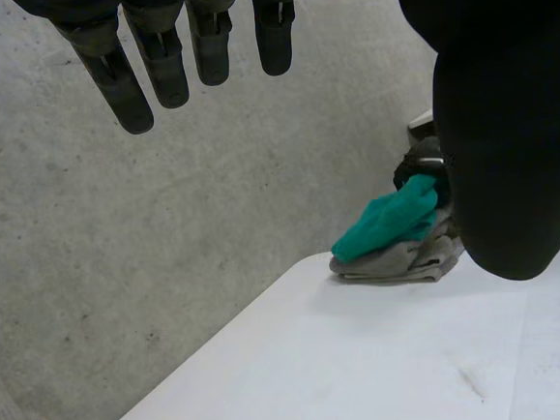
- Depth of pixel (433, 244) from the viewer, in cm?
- 57.7 cm
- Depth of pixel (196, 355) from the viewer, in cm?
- 69.4 cm
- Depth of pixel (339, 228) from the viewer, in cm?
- 114.0 cm
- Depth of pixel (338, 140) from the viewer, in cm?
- 124.2 cm
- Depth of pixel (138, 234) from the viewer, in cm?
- 68.7 cm
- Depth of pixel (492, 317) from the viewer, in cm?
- 42.1 cm
